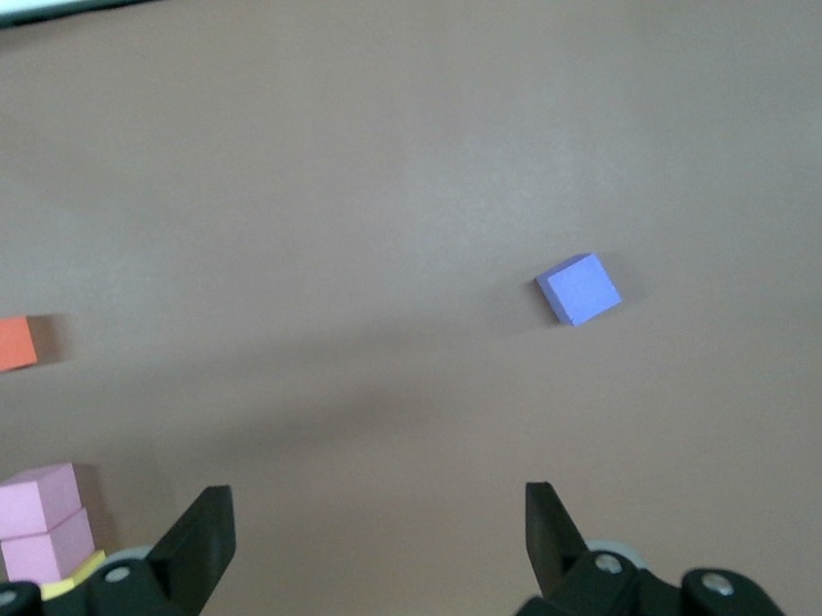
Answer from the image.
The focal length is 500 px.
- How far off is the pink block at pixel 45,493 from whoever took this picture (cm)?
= 57.1
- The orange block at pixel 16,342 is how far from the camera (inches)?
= 23.1
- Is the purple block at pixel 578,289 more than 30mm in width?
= yes
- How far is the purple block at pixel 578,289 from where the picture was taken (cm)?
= 53.5
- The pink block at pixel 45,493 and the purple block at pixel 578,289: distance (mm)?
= 650
